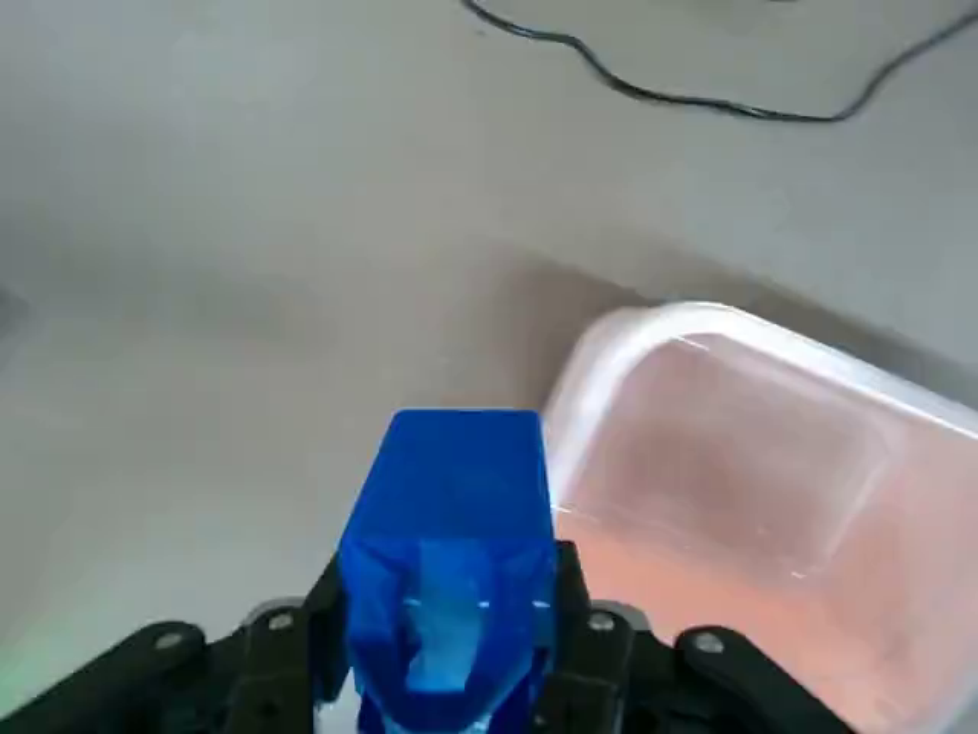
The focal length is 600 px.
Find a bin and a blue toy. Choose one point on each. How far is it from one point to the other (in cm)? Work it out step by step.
Bin: at (764, 490), depth ≈ 49.6 cm
Blue toy: at (448, 557), depth ≈ 11.8 cm
Difference in the image plane ≈ 24.5 cm
Depth difference = 49.6 - 11.8 = 37.8 cm
Distance = sqrt(difference in the image plane^2 + depth difference^2) = sqrt(24.5^2 + 37.8^2) = 45.0 cm
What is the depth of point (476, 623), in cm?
11.7
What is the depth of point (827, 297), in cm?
45.4
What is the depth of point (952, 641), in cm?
39.9
